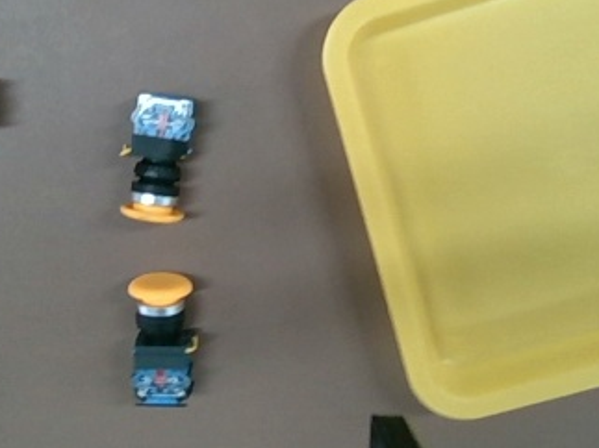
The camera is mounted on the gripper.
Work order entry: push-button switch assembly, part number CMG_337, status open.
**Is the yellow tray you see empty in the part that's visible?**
Yes, the visible part of the yellow tray is empty.

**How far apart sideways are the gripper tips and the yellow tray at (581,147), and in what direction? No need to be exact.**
Maybe 24 cm right.

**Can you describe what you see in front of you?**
I see two push-button switches with orange mushroom-shaped caps lying on a brownish-grey surface, with their caps facing each other. To the right of them is an empty yellow tray, only partly in view. A small dark object shows at the left edge, and a black tip, probably part of my gripper, shows at the bottom.

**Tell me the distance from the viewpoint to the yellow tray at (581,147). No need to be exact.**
That's 44 cm.

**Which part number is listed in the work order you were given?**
The part number listed is CMG_337.

